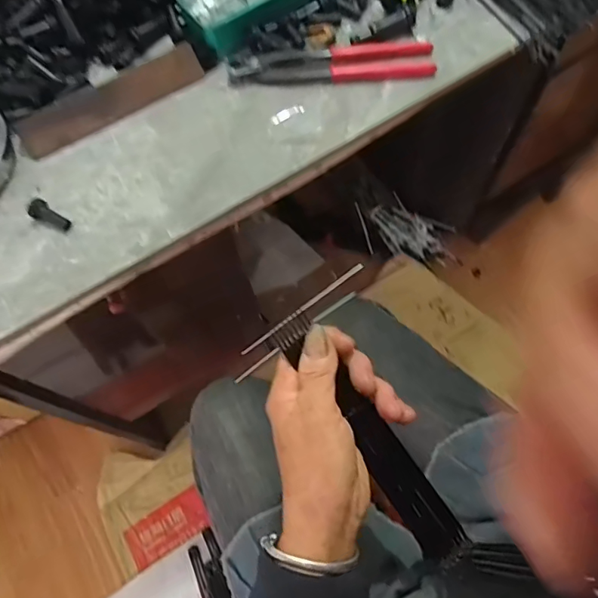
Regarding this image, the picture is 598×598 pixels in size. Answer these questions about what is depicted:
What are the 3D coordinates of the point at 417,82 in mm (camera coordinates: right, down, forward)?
(114, -209, 471)

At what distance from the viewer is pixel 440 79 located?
469 millimetres

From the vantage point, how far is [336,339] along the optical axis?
0.318 metres

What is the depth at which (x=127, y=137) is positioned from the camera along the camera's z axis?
18.19 inches

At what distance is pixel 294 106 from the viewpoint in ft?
1.525

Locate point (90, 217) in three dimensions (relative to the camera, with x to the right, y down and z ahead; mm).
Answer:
(-185, -72, 431)

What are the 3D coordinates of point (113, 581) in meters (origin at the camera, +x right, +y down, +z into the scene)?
(-0.387, 0.590, 1.016)

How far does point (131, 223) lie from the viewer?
427 mm

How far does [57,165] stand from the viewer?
0.454 metres

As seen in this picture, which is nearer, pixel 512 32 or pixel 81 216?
pixel 81 216

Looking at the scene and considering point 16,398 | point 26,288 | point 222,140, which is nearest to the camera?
point 26,288

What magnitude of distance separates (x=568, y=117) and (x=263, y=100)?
3.287 feet

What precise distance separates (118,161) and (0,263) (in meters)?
0.136

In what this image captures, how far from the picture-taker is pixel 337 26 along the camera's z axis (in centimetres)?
50.1

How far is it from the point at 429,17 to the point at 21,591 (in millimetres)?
1272

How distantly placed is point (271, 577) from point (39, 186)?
383mm

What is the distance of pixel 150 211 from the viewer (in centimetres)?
43.0

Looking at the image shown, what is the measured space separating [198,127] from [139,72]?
0.079m

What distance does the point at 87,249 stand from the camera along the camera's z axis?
419 mm

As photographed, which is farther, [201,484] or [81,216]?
[201,484]

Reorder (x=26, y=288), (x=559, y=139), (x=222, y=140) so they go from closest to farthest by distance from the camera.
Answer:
1. (x=26, y=288)
2. (x=222, y=140)
3. (x=559, y=139)

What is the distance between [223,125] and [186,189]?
77 millimetres
